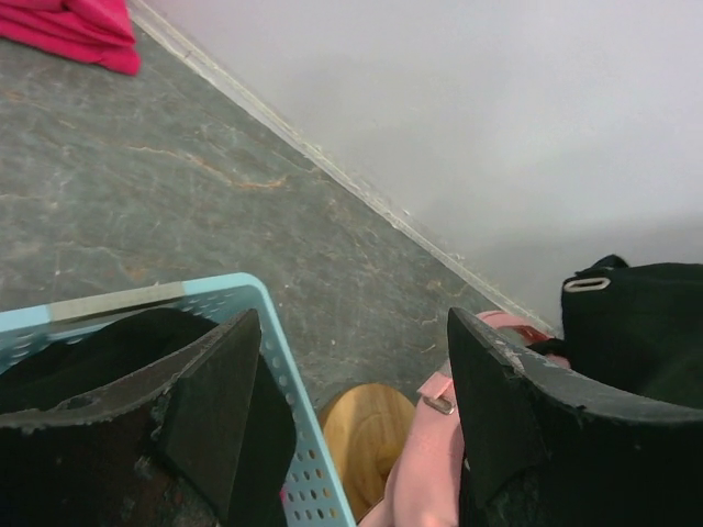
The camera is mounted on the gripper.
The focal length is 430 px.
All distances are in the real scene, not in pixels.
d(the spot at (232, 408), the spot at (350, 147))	48.2 centimetres
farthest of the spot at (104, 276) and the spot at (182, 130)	the spot at (182, 130)
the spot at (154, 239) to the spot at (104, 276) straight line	5.5 centimetres
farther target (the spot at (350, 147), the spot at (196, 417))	the spot at (350, 147)
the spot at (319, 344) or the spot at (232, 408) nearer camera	the spot at (232, 408)
